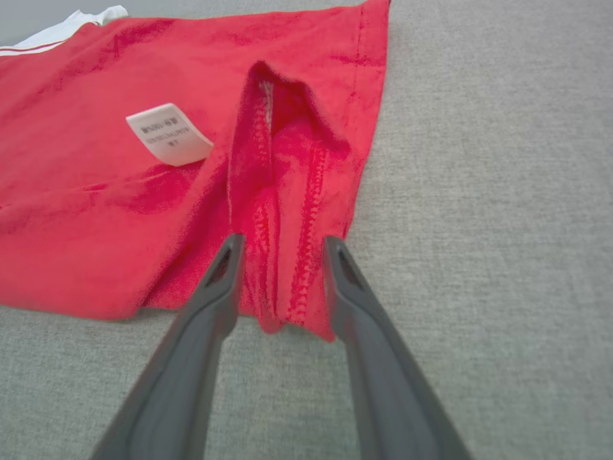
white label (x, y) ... [168, 133]
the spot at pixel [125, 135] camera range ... 7.1 in
